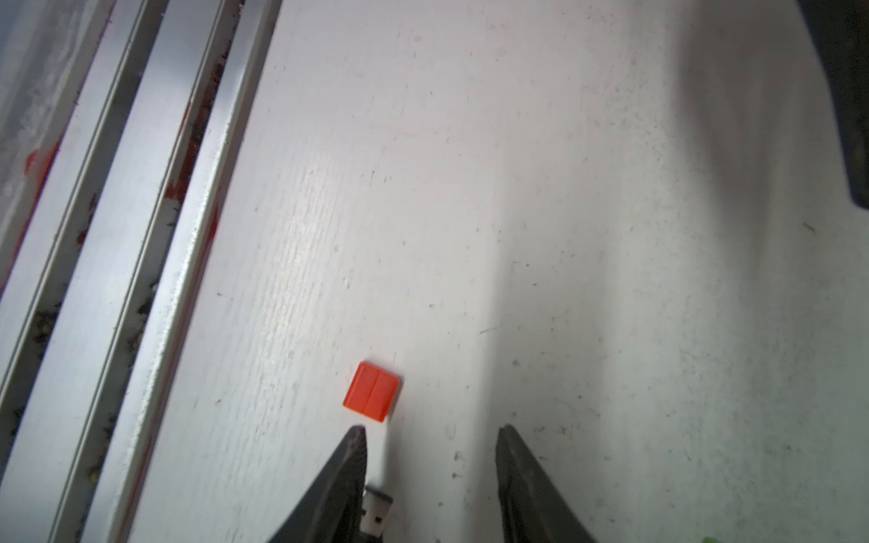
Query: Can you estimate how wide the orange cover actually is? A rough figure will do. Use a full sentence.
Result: The estimated width of the orange cover is 2 centimetres.
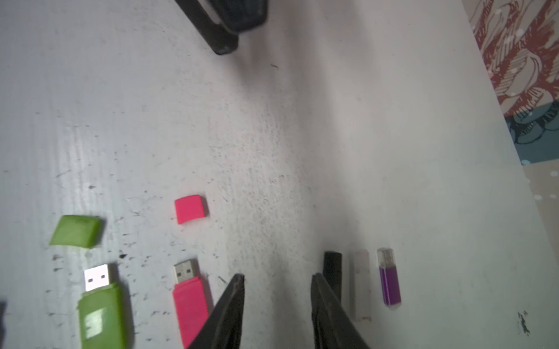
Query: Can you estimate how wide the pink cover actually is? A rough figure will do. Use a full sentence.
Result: The estimated width of the pink cover is 2 centimetres.
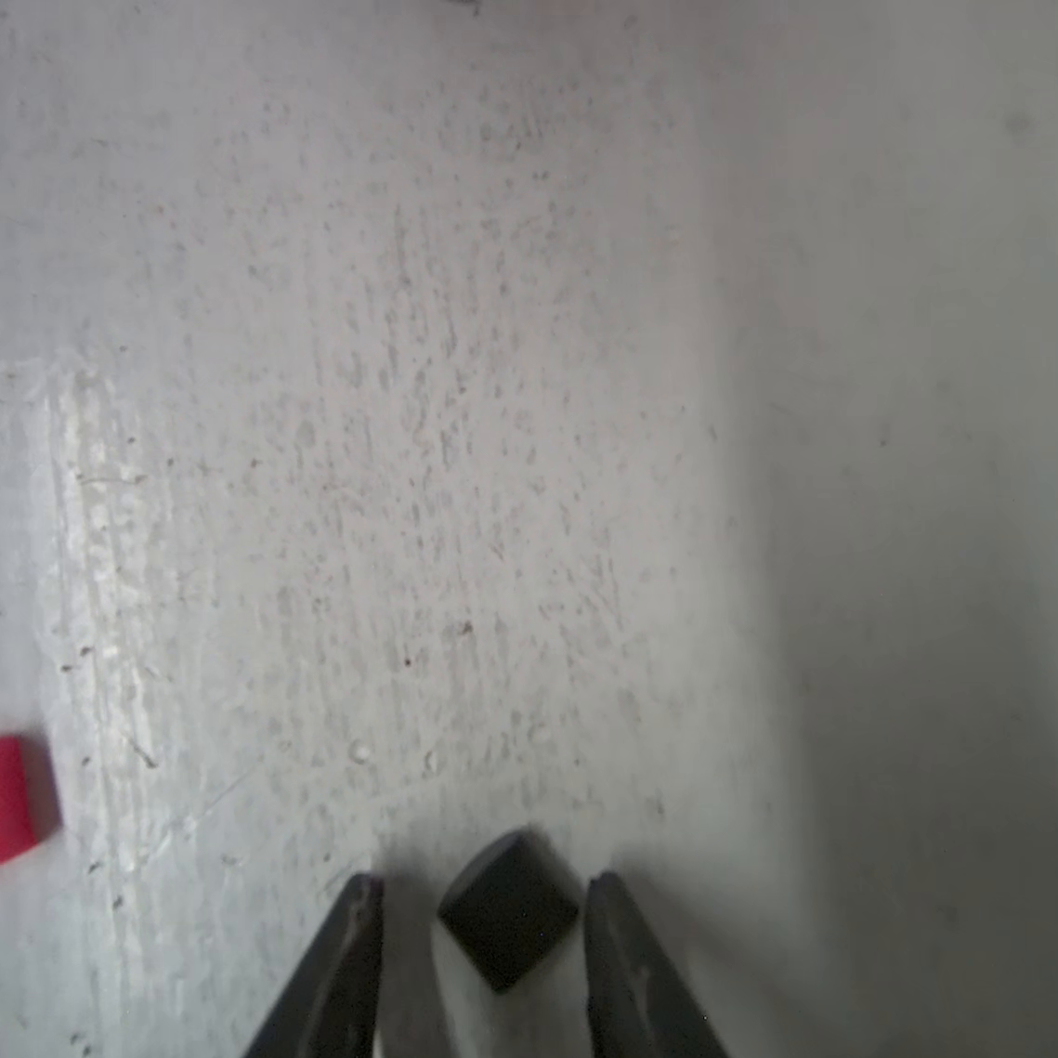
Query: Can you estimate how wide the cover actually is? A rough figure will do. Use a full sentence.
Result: The estimated width of the cover is 2 centimetres.
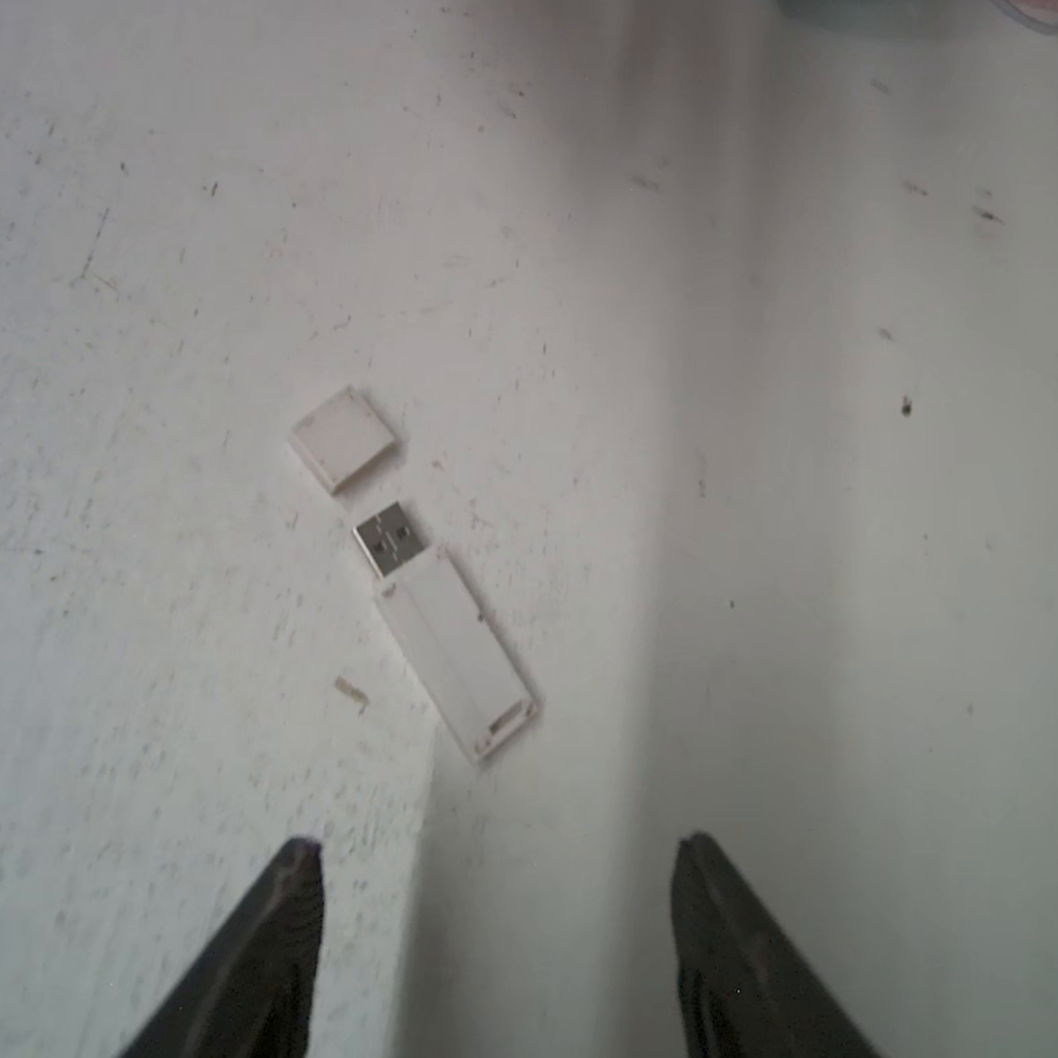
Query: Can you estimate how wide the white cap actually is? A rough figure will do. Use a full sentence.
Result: The estimated width of the white cap is 2 centimetres.
